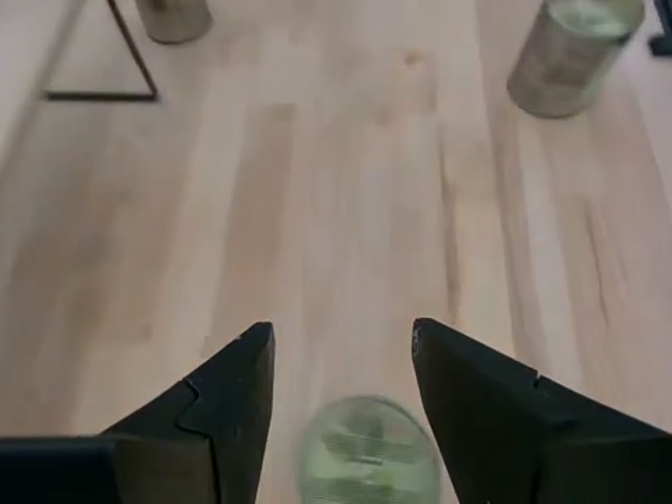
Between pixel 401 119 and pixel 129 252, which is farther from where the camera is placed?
pixel 401 119

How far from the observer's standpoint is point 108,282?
0.38 m

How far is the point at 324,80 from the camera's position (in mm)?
480

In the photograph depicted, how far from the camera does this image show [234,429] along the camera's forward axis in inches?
2.65

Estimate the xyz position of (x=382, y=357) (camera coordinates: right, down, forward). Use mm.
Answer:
(35, 81, 351)

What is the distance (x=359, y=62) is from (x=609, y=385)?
378mm

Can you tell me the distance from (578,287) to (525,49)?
0.22m

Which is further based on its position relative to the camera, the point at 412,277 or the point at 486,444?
the point at 412,277

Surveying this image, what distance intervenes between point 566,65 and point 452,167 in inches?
4.86

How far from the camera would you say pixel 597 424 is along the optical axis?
0.06 m

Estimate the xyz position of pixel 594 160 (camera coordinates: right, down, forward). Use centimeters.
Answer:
(23.7, -8.5, 43.7)

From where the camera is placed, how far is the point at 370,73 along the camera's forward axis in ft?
1.59

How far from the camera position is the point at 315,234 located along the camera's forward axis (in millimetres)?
399

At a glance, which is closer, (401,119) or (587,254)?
(587,254)

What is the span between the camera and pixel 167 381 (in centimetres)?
33.9

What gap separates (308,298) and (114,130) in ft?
0.90

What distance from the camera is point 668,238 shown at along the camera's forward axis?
40.3 centimetres
